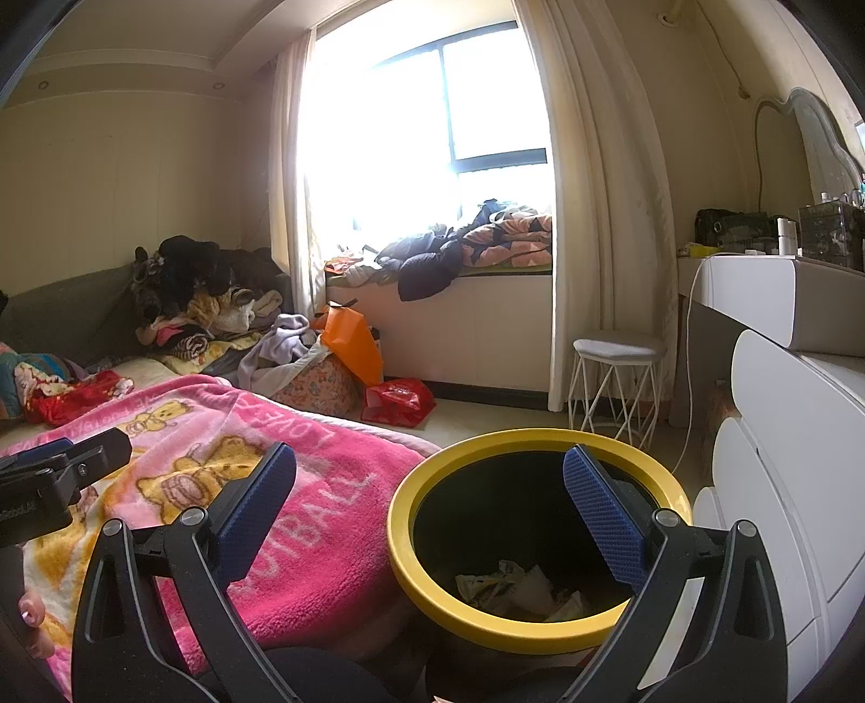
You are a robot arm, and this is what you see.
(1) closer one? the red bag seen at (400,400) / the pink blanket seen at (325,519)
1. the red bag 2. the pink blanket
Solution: 2
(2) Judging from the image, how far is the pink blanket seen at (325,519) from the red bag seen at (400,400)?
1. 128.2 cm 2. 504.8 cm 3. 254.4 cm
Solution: 1
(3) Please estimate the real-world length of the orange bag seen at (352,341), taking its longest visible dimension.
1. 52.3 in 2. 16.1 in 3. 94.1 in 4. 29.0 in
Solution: 2
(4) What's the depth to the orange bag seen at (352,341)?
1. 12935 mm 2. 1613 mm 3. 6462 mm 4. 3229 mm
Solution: 2
